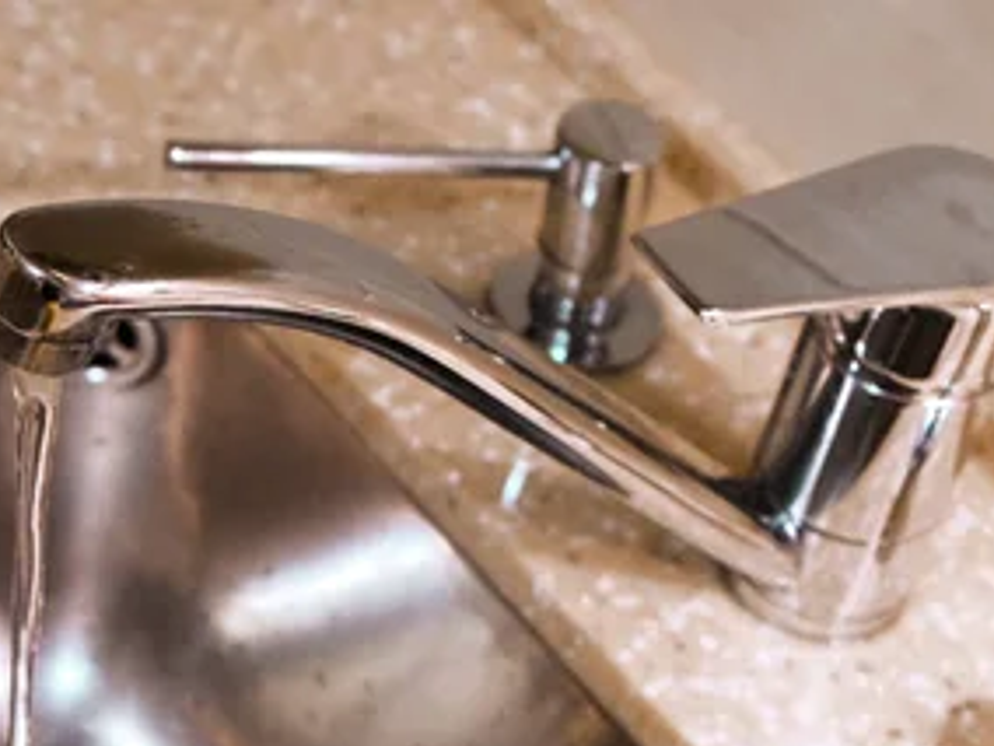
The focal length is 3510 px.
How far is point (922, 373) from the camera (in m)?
0.889
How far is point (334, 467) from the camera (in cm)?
103.4
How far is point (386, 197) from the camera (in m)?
1.076
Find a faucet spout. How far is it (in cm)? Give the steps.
Pixel: (369, 313)
Edge pixels: (5, 222), (796, 537)
Span in the image = √((796 - 5)² + (537 - 222)²) = 851 px
True span ≈ 20.3 cm
Distance from the camera = focal length × true span / span in the image = 3510 × 20.3 / 851 = 83.7 cm
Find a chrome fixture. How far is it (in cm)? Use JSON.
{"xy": [764, 253], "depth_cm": 86.3}
